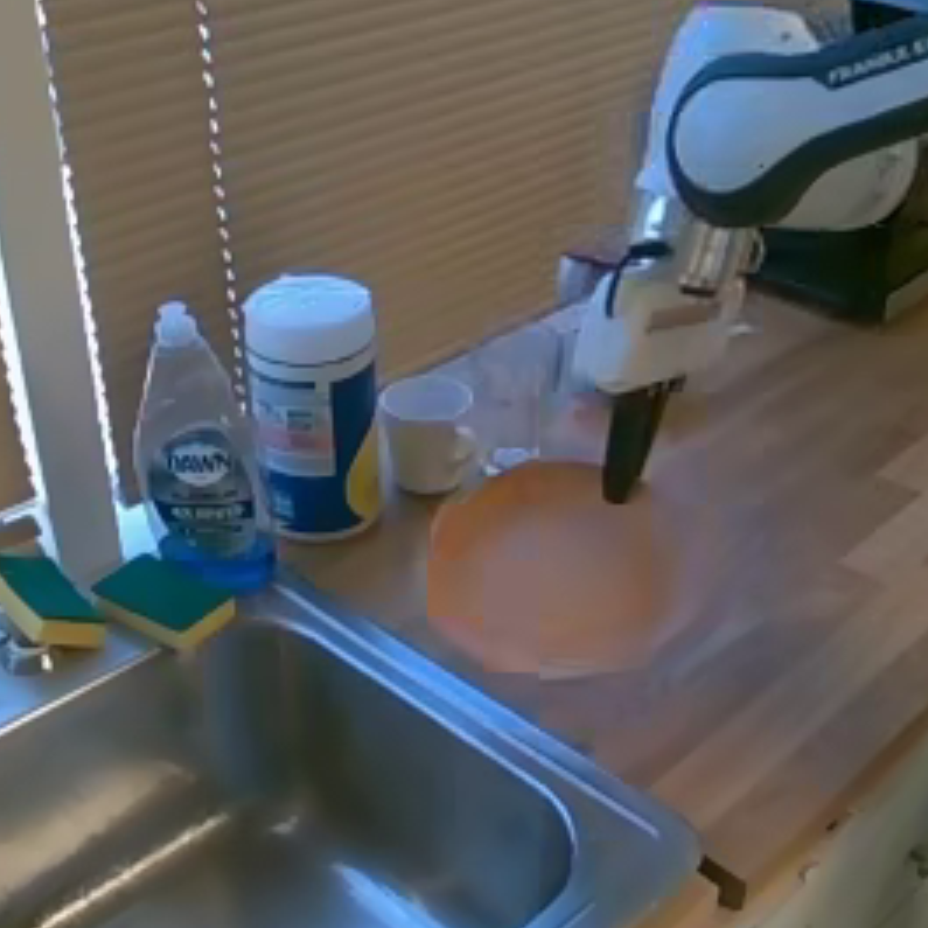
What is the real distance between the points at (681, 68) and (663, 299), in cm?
15.2
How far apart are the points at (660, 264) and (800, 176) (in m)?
0.17
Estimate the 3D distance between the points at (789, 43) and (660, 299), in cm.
18.0
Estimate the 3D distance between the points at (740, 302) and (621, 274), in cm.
18.8
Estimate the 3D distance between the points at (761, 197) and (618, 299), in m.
0.13
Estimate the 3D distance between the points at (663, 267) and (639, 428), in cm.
12.2
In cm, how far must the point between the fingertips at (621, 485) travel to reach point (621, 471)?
1.7
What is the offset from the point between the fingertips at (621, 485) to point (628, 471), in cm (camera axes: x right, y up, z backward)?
0.3, 1.1, 1.6
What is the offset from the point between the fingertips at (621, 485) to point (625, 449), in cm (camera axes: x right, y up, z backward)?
0.0, 2.6, 2.1
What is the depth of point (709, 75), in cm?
82.1
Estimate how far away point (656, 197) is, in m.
0.94
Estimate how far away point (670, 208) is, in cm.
93.8
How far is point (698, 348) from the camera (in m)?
1.02
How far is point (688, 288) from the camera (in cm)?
96.1
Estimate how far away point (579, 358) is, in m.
0.93
